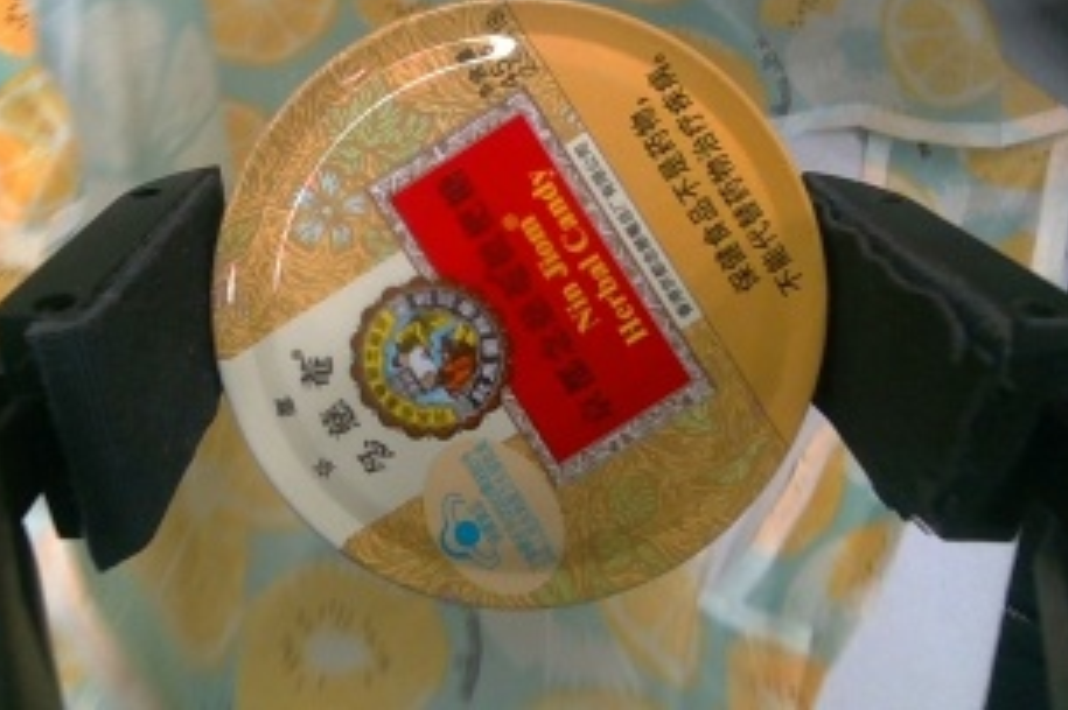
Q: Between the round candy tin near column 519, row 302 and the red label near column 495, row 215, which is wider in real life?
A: The round candy tin.
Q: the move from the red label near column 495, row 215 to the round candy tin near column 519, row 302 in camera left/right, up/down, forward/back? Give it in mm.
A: 3 mm right; 9 mm down; 0 mm forward.
